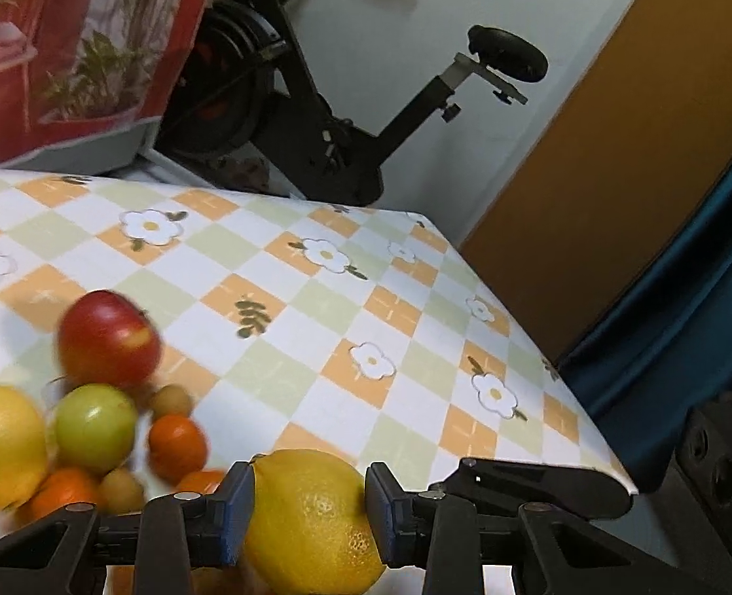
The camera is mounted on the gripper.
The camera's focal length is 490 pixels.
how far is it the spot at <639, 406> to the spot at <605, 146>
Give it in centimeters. 45.7cm
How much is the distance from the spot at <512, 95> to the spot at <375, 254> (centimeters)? 77.2cm
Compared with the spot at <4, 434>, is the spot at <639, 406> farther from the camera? Yes
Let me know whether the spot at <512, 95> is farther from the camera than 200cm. No
